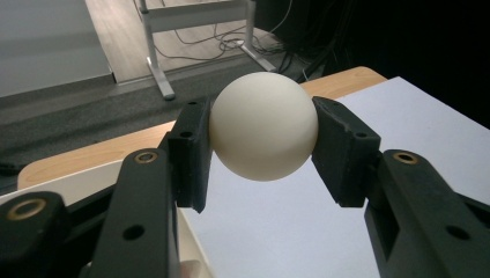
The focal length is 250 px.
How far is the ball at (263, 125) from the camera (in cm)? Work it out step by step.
True size: about 4.5 cm
Opposite edges: (257, 180), (270, 73)
Size in pixels = sqrt((270 - 257)^2 + (180 - 73)^2) = 108 px
Distance from the camera = focal length * true size / size in pixels = 250 * 4.5 / 108 = 10.4 cm
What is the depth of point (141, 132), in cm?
46.7
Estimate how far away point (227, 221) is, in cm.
32.9
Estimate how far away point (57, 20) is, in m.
1.353
